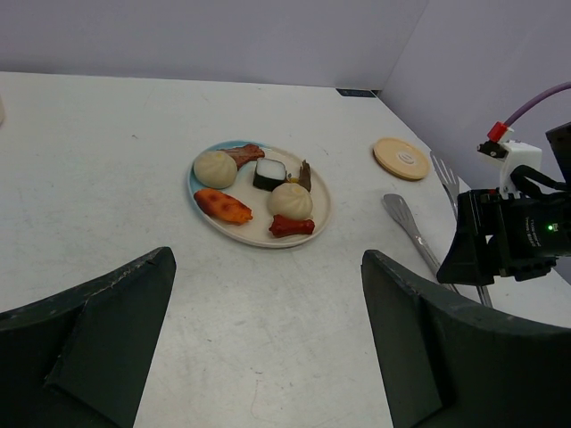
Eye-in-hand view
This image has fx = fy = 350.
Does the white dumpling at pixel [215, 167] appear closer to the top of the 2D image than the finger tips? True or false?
True.
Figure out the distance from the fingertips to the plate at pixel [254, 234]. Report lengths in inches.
It's 11.8in.
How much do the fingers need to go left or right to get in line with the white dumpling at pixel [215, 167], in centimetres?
Estimate: 8.0cm left.
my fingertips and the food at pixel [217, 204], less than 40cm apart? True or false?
True.
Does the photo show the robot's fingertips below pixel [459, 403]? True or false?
False.
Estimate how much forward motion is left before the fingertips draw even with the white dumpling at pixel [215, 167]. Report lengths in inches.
The white dumpling at pixel [215, 167]: 10.2in.
